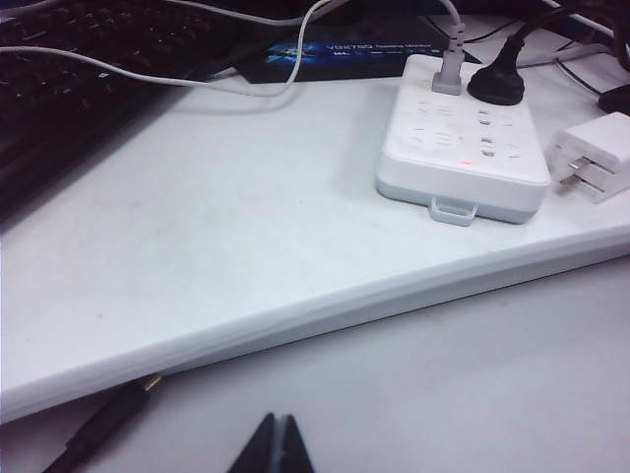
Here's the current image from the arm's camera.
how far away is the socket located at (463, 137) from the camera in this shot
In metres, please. Approx. 0.26 metres.
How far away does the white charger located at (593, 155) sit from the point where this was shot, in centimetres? Approx. 26 centimetres.
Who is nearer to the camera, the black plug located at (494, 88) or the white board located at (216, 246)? The white board.
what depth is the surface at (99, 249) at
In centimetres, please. Approx. 20 centimetres.
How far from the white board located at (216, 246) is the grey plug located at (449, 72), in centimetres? Approx. 21 centimetres.
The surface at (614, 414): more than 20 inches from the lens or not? No.
